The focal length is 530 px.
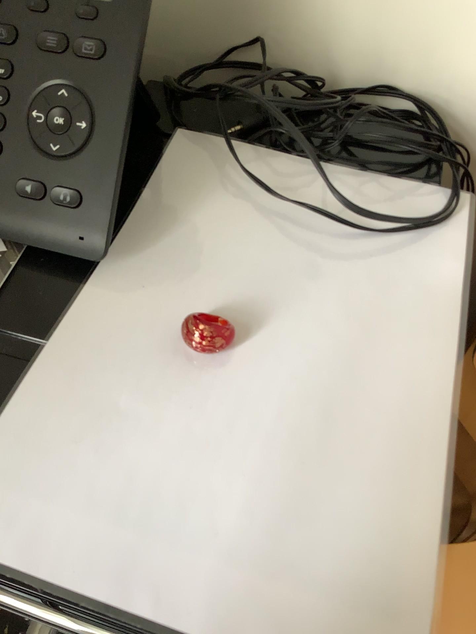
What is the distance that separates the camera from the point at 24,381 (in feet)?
0.90

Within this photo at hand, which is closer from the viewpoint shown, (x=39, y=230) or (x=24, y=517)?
(x=24, y=517)

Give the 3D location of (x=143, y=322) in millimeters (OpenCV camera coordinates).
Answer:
(-52, 6, 295)

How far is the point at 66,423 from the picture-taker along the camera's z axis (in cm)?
26

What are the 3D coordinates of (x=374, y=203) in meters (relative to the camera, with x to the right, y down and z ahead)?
(0.09, -0.07, 0.35)

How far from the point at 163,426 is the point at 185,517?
5 cm

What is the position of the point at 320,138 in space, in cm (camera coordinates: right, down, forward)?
(6, -12, 38)

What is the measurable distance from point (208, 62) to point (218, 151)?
0.43ft

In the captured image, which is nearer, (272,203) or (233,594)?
(233,594)

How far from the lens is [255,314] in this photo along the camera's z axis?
0.30m

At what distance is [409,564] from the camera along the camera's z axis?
0.22m

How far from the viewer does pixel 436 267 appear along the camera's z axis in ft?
1.04

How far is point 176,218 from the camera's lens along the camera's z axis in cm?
34

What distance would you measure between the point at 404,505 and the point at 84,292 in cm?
20

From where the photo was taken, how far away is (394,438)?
25 cm

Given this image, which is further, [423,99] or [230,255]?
[423,99]

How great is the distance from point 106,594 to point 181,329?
0.43ft

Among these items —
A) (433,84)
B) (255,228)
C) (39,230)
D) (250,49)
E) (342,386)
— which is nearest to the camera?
(342,386)

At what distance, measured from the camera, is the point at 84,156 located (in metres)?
0.30

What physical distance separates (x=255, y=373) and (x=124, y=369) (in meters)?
0.07

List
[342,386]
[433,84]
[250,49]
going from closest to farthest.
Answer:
[342,386] < [433,84] < [250,49]

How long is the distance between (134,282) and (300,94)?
201 mm

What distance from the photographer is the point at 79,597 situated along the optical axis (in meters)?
0.22
